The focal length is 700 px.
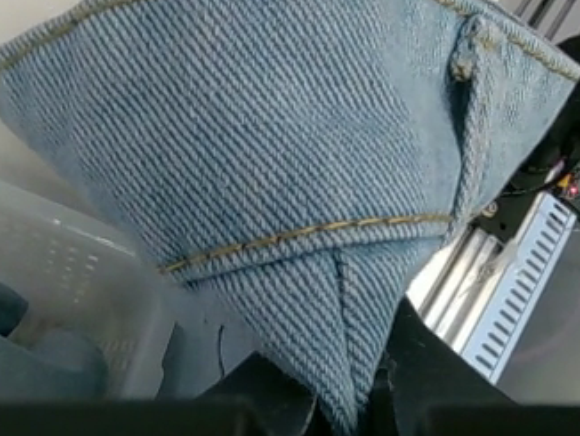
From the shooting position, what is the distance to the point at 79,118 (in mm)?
98

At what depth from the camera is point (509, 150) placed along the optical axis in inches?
4.63

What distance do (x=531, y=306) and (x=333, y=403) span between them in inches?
21.80

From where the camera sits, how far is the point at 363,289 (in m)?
0.093

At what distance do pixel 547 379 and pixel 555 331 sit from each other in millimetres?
43

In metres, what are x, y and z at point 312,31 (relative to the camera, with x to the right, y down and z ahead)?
(0.003, -0.026, 0.095)

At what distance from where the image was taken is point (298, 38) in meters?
0.094

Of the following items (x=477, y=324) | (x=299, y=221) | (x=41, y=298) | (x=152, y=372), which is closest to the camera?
(x=299, y=221)

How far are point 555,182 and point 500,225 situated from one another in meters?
0.076

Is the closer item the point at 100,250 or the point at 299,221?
the point at 299,221

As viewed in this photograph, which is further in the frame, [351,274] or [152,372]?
[152,372]

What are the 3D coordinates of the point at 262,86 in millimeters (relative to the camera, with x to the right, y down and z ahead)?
(-3, -18, 93)

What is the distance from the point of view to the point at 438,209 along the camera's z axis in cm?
10.0

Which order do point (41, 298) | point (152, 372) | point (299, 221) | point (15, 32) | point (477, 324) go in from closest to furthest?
point (299, 221) → point (152, 372) → point (41, 298) → point (15, 32) → point (477, 324)

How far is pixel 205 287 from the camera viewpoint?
0.095 meters

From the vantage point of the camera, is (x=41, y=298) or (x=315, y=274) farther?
(x=41, y=298)

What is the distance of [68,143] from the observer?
3.95 inches

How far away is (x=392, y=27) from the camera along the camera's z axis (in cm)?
10.0

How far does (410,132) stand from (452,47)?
0.064 feet

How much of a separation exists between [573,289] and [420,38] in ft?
1.850

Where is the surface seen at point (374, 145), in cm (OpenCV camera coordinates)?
(1.2, -1.0, 9.6)

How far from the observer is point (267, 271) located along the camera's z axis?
0.303 ft
